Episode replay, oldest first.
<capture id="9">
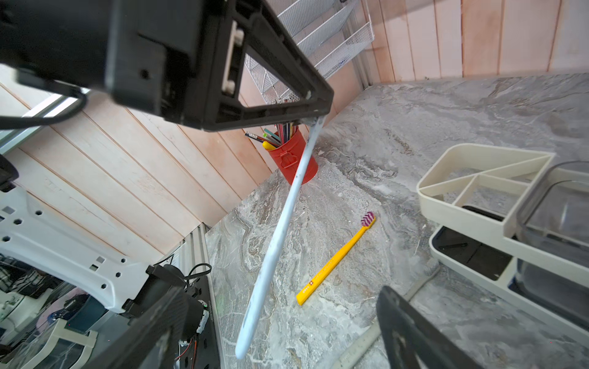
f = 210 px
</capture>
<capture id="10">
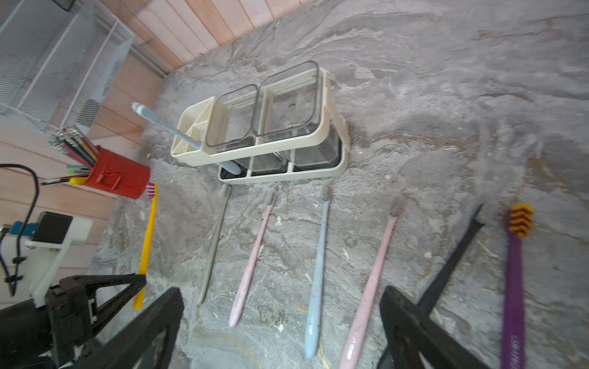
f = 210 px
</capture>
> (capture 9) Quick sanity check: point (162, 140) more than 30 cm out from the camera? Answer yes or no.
yes
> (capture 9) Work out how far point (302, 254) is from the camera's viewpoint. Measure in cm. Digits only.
38.5
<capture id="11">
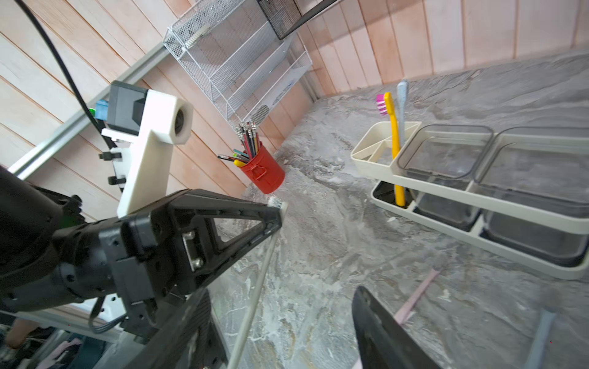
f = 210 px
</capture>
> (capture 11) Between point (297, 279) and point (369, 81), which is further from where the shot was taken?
point (369, 81)
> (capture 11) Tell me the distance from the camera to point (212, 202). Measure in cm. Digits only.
15.6
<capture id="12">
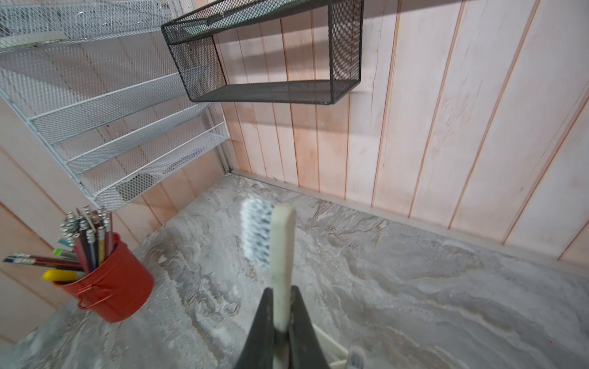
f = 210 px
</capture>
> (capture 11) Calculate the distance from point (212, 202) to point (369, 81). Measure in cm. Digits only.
69.0
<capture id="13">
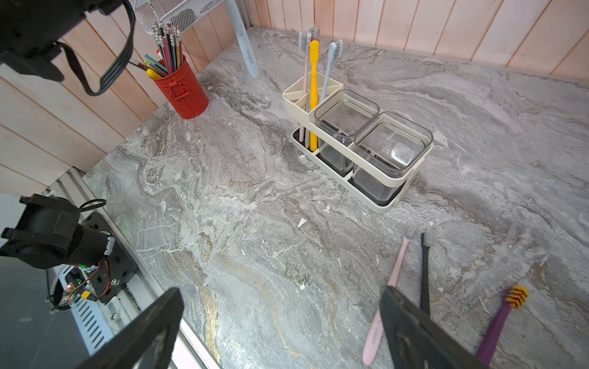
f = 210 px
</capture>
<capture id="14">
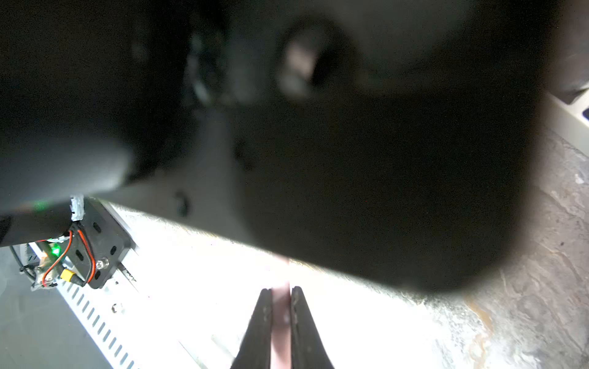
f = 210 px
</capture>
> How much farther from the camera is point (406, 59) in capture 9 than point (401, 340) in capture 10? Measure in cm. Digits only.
51.6
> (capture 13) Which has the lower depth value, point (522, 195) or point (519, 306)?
point (519, 306)
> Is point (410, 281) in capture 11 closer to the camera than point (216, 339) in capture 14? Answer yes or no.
no
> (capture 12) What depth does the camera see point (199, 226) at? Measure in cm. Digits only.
52.4
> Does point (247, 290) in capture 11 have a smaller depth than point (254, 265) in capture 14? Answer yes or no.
no
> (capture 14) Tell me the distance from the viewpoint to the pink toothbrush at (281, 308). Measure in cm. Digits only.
8.0
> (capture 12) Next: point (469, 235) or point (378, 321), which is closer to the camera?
point (378, 321)
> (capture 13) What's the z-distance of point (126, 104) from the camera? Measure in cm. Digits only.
60.4
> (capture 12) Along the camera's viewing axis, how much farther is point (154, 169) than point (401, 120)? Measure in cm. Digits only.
9.4
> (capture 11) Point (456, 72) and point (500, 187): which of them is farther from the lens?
point (456, 72)
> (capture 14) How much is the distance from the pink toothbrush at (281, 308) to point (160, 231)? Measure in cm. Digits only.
21.3
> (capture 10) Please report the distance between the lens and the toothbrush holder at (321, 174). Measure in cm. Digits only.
28.7
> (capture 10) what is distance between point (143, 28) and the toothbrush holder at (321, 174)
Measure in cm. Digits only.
73.2
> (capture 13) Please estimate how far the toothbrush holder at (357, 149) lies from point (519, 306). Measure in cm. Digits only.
25.8
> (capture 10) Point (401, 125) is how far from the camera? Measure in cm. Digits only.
26.3
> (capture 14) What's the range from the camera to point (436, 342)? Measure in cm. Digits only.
17.2
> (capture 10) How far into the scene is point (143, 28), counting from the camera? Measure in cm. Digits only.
63.3
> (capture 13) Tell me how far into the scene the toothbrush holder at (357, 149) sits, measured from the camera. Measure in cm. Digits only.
29.2
